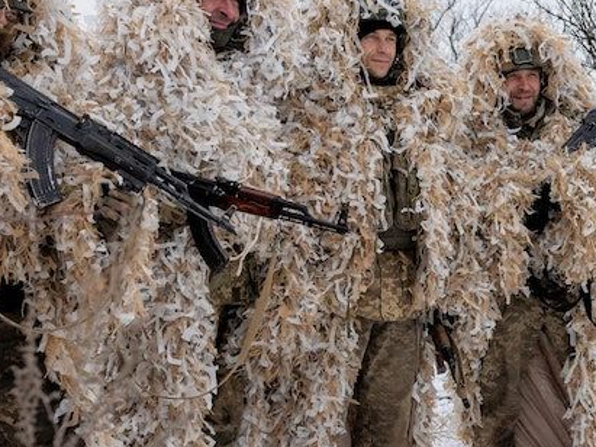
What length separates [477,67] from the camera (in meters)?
4.80

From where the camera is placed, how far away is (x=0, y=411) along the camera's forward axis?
11.2 ft

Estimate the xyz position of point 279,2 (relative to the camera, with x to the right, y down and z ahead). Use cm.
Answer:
(-7, -95, 444)

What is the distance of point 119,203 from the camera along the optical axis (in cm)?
362

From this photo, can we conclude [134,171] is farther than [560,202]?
No

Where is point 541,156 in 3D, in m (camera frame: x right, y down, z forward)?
(1.15, -0.32, 4.72)

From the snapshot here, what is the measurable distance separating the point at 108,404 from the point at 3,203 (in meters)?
1.90

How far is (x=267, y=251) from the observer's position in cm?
441

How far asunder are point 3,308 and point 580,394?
2572mm

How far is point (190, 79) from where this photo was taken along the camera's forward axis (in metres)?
4.08

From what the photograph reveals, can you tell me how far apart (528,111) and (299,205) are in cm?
155

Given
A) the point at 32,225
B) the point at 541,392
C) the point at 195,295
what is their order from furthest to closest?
the point at 541,392, the point at 195,295, the point at 32,225

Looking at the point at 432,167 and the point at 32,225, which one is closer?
the point at 32,225

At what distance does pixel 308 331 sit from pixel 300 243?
1.24 feet

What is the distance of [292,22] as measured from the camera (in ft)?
14.5

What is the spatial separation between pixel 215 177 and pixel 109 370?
81 cm

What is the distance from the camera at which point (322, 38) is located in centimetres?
452

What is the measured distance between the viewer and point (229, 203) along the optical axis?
3.81 m

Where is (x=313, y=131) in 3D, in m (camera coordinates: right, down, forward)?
(0.08, -0.40, 4.50)

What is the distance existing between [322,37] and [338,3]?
17cm

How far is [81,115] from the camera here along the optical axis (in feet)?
11.6

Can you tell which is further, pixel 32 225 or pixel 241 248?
pixel 241 248

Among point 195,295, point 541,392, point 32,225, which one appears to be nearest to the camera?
point 32,225
